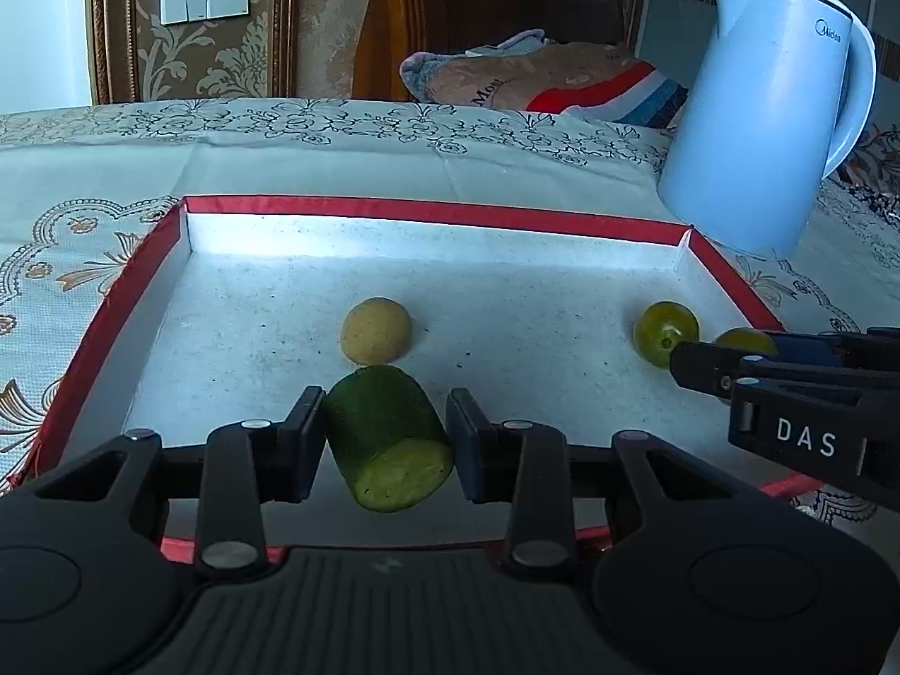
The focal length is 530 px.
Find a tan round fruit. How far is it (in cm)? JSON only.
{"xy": [377, 326], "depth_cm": 21.9}
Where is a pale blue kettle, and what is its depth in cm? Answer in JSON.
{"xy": [763, 132], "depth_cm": 32.8}
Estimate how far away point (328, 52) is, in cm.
112.1
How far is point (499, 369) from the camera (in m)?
0.23
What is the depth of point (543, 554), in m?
0.06
